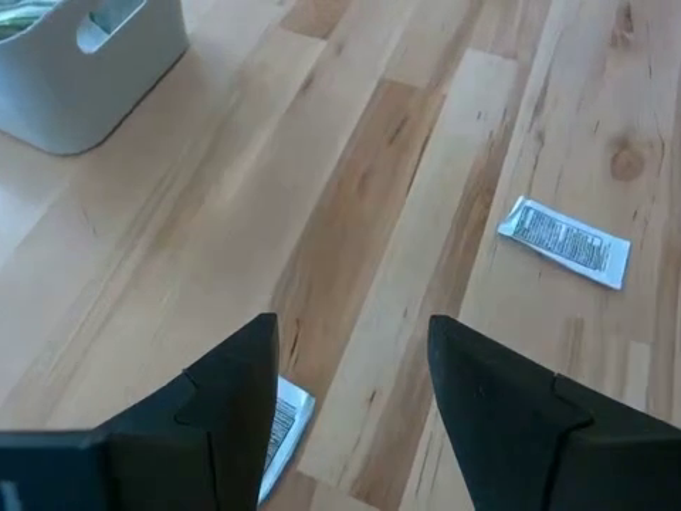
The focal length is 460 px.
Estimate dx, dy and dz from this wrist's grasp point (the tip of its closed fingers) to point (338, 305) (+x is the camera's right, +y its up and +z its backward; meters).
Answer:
(-0.006, -0.005, -0.118)

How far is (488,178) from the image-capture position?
0.27 meters

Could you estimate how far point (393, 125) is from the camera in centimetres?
28.1

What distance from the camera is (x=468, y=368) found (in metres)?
0.08

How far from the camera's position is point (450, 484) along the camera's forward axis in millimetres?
193

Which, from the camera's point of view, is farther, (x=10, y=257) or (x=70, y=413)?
(x=10, y=257)

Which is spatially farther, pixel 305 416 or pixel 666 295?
pixel 666 295

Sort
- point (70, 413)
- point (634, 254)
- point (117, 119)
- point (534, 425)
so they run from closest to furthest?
point (534, 425)
point (70, 413)
point (634, 254)
point (117, 119)

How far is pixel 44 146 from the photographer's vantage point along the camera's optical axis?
25.5 cm

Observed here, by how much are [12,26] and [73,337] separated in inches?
8.22

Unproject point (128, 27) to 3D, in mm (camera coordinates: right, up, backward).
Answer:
(-115, 124, -243)

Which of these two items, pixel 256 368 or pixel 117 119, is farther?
pixel 117 119

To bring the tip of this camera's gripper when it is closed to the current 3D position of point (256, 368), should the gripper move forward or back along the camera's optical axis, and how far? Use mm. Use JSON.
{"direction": "back", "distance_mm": 31}

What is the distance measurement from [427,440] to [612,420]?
0.15 m

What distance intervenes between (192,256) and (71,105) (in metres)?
0.10

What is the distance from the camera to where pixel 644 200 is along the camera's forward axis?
0.859 ft

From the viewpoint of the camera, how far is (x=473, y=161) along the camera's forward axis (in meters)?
0.27

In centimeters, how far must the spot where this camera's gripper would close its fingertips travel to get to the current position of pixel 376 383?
10.9

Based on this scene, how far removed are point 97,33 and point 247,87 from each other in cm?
8.9

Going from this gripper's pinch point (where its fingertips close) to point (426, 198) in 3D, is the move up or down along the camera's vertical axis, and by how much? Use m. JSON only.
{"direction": "up", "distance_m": 0.052}

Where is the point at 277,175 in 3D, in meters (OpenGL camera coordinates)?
(-0.036, 0.046, -0.262)

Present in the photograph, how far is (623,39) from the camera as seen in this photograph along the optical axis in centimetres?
32.2

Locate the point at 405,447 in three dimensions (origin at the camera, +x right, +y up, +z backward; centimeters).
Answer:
(2.8, -8.3, -19.9)

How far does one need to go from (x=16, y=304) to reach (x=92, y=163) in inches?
3.53

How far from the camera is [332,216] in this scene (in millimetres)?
251

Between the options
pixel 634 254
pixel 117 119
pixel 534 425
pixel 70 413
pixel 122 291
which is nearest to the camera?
pixel 534 425
